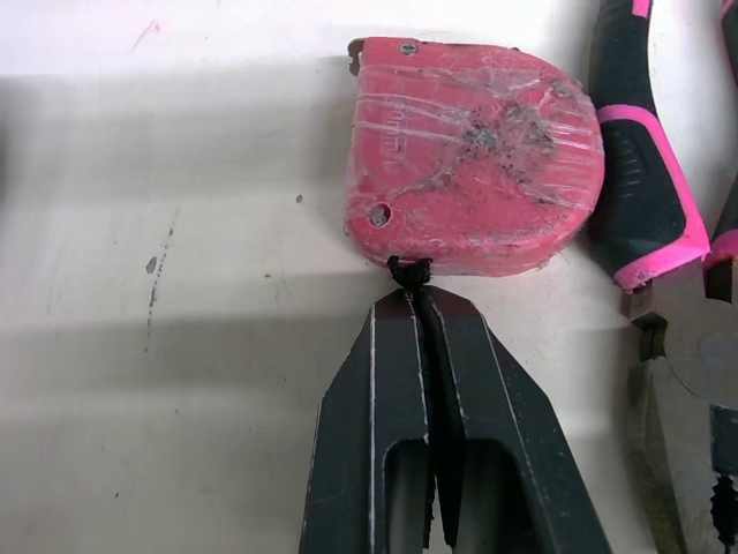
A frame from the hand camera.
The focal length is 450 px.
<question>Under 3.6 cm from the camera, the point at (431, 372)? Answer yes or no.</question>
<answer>No.</answer>
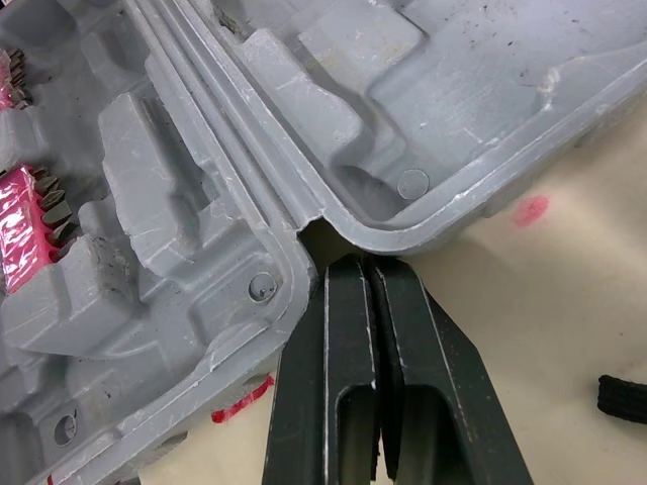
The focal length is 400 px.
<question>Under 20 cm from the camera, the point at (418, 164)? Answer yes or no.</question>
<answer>Yes.</answer>
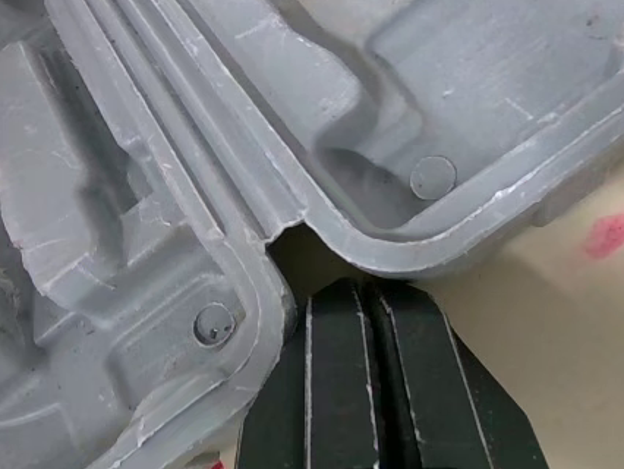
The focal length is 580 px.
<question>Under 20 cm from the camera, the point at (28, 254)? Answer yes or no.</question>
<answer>Yes.</answer>
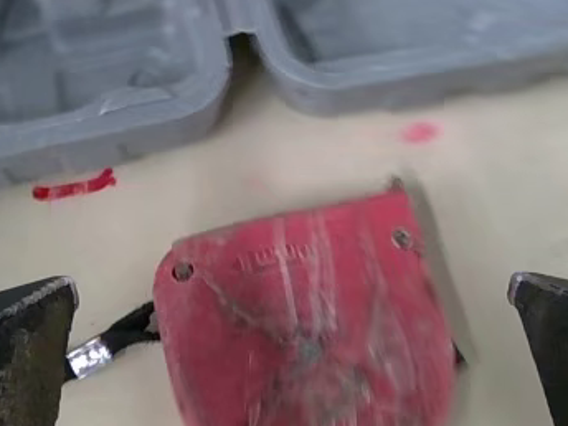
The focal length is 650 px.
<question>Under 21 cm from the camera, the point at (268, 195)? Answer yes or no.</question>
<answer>Yes.</answer>
